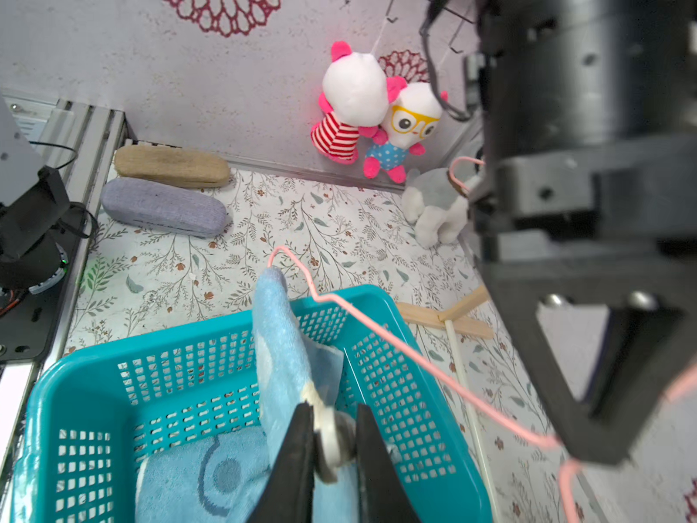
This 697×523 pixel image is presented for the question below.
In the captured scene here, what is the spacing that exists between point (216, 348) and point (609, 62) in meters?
0.33

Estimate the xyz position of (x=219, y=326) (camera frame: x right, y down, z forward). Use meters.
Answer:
(-0.128, 0.059, 0.282)

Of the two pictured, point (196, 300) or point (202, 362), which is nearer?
point (202, 362)

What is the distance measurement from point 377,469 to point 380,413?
0.36 metres

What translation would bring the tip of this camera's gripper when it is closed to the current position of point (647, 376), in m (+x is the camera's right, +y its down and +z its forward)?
(0.104, -0.013, 0.007)

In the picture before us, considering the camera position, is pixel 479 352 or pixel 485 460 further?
pixel 479 352

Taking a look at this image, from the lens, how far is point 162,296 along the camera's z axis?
0.37 meters

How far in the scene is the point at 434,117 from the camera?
0.58 metres

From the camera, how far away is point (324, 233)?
556 millimetres

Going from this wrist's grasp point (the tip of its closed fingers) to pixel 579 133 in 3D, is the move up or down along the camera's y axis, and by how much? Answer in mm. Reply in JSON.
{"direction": "up", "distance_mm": 83}

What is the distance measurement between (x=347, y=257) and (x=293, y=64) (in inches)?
13.45

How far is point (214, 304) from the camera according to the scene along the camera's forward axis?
398mm

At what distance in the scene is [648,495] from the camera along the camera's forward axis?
0.48 metres

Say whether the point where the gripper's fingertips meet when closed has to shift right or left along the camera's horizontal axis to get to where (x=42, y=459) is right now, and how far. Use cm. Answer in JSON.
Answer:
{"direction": "left", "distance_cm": 20.3}

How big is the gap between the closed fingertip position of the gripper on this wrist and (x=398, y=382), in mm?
306

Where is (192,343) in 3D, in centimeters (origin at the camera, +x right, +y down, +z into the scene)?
(-15.0, 7.3, 27.4)

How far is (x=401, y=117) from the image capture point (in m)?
0.57

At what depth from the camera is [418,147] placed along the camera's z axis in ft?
2.13

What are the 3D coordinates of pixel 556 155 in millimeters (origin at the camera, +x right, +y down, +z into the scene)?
(61, -29, 89)

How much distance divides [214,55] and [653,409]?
62.1cm

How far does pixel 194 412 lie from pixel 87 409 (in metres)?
0.10

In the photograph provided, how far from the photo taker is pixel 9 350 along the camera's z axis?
0.28 m

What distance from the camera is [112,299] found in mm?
347

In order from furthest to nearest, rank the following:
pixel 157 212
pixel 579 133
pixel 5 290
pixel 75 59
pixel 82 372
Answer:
pixel 75 59
pixel 157 212
pixel 5 290
pixel 82 372
pixel 579 133

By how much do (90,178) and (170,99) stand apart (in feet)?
0.64

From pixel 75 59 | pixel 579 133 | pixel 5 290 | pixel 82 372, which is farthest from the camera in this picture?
pixel 75 59

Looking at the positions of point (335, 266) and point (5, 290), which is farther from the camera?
point (335, 266)
